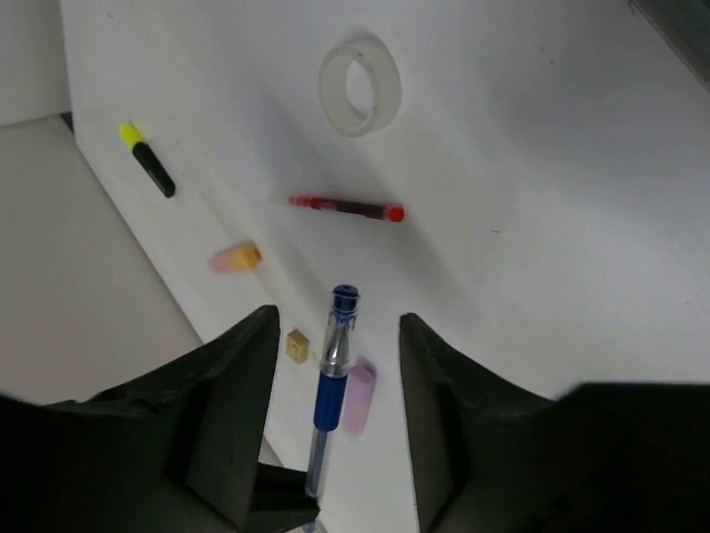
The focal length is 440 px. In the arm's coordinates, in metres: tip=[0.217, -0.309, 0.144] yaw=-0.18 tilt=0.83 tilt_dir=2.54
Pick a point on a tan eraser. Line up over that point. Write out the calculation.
Tan eraser: pixel (297, 344)
Where the gripper would land: (522, 207)
Error right in the picture ≈ -0.195 m
Error up in the picture ≈ -0.214 m
Picture right, in the arm's axes = (cos(yaw), sin(yaw)) = (cos(-0.18), sin(-0.18)) = (0.984, -0.179)
Picture up, in the arm's axes = (-sin(yaw), cos(yaw)) = (0.179, 0.984)
Move = error right * picture right + error up * picture up = -0.195 * (0.984, -0.179) + (-0.214) * (0.179, 0.984) = (-0.230, -0.176) m
Target = tip + move = (0.217, -0.309) + (-0.230, -0.176) = (-0.013, -0.485) m
Length of the move = sqrt((-0.230)^2 + (-0.176)^2) = 0.290 m
Lined up to begin with (within 0.02 m)? 0.290 >= 0.02, so no
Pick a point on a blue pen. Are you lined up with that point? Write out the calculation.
Blue pen: pixel (331, 376)
Where the gripper would land: (522, 207)
Error right in the picture ≈ 0.006 m (as if seen from straight overhead; perspective puts the point's pixel left of the landing spot)
Error up in the picture ≈ -0.017 m
Picture right, in the arm's axes = (cos(yaw), sin(yaw)) = (cos(-0.18), sin(-0.18)) = (0.984, -0.179)
Picture up, in the arm's axes = (-sin(yaw), cos(yaw)) = (0.179, 0.984)
Move = error right * picture right + error up * picture up = 0.006 * (0.984, -0.179) + (-0.017) * (0.179, 0.984) = (0.003, -0.018) m
Target = tip + move = (0.217, -0.309) + (0.003, -0.018) = (0.220, -0.327) m
Length of the move = sqrt(0.003^2 + (-0.018)^2) = 0.018 m
Lined up (within 0.02 m)? 0.018 < 0.02, so yes
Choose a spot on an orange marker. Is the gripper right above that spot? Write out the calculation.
Orange marker: pixel (236, 258)
Where the gripper would land: (522, 207)
Error right in the picture ≈ -0.278 m
Error up in the picture ≈ -0.142 m
Picture right, in the arm's axes = (cos(yaw), sin(yaw)) = (cos(-0.18), sin(-0.18)) = (0.984, -0.179)
Picture up, in the arm's axes = (-sin(yaw), cos(yaw)) = (0.179, 0.984)
Move = error right * picture right + error up * picture up = -0.278 * (0.984, -0.179) + (-0.142) * (0.179, 0.984) = (-0.299, -0.090) m
Target = tip + move = (0.217, -0.309) + (-0.299, -0.090) = (-0.082, -0.399) m
Length of the move = sqrt((-0.299)^2 + (-0.090)^2) = 0.312 m
Lined up (within 0.02 m)? 0.312 >= 0.02, so no
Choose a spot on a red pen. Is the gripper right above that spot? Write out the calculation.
Red pen: pixel (346, 208)
Where the gripper would land: (522, 207)
Error right in the picture ≈ -0.121 m
Error up in the picture ≈ -0.037 m
Picture right, in the arm's axes = (cos(yaw), sin(yaw)) = (cos(-0.18), sin(-0.18)) = (0.984, -0.179)
Picture up, in the arm's axes = (-sin(yaw), cos(yaw)) = (0.179, 0.984)
Move = error right * picture right + error up * picture up = -0.121 * (0.984, -0.179) + (-0.037) * (0.179, 0.984) = (-0.126, -0.015) m
Target = tip + move = (0.217, -0.309) + (-0.126, -0.015) = (0.091, -0.324) m
Length of the move = sqrt((-0.126)^2 + (-0.015)^2) = 0.127 m
Lined up (within 0.02 m)? 0.127 >= 0.02, so no
